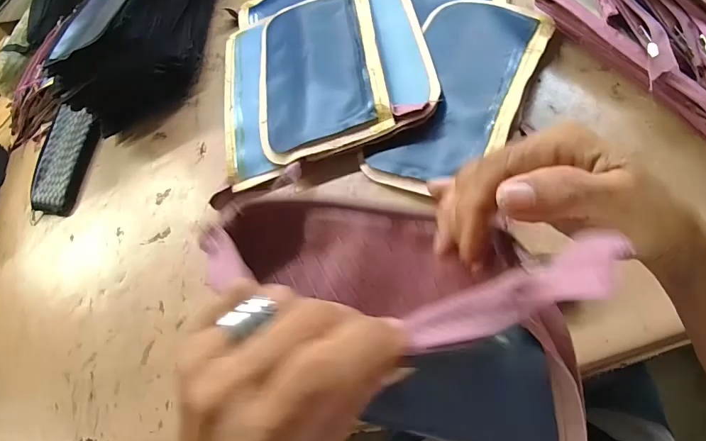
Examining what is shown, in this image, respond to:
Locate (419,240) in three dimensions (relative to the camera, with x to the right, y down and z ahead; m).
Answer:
(0.034, 0.010, 0.219)

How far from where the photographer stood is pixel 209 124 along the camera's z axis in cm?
46.3

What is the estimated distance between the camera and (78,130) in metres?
0.525

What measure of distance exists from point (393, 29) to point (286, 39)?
118 mm

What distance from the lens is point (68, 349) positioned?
1.402 ft

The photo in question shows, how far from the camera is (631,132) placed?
1.016ft

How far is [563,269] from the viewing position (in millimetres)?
129

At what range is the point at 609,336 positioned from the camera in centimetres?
26.1

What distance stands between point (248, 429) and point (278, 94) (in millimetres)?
357

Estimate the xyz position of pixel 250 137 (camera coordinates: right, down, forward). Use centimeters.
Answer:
(-10.0, -8.1, 40.8)

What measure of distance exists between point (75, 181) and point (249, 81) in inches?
11.33

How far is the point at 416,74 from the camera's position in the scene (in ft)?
1.263

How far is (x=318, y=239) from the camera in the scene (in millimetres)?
233

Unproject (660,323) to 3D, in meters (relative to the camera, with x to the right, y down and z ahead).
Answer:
(0.222, 0.070, 0.253)

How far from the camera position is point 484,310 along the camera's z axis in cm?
13.5
